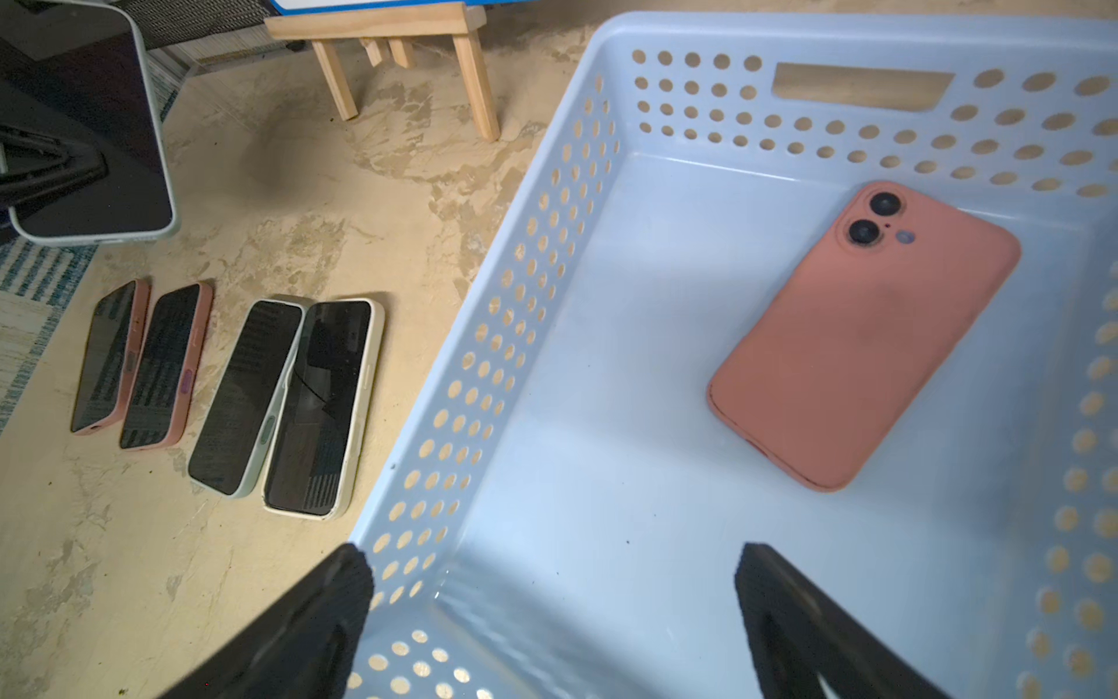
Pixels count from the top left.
How long do you think the phone at pixel (x=859, y=338) is?
[A] 15 cm
[B] 8 cm
[A]
Could you check which is nearer to the camera, the storage box at pixel (x=696, y=109) or the phone at pixel (x=859, y=338)?
[A] the storage box
[B] the phone
[B]
Estimate how far the storage box at pixel (x=696, y=109) lies from the phone at pixel (x=859, y=338) in the physical scene.
[A] 5 cm
[B] 15 cm
[C] 9 cm
[D] 3 cm
[B]
